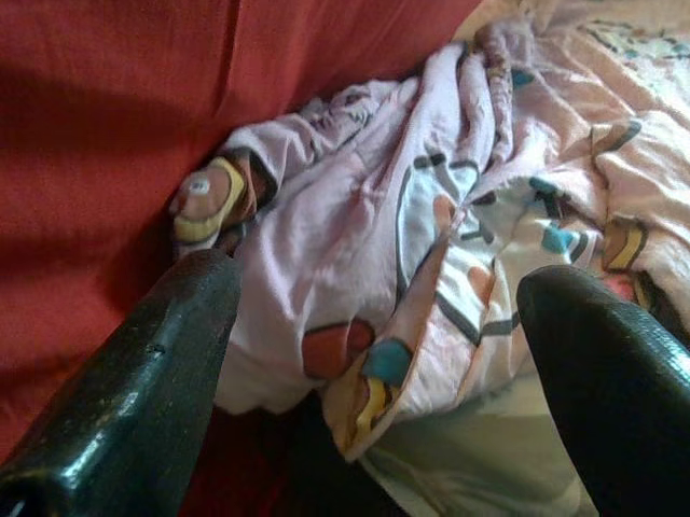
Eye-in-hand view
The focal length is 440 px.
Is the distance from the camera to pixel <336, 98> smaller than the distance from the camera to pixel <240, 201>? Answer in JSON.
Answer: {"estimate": false}
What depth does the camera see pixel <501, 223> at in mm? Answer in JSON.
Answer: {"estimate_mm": 350}
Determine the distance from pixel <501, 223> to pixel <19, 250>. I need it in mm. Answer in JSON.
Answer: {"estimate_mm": 312}
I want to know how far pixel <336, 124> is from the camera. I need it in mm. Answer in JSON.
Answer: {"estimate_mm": 364}
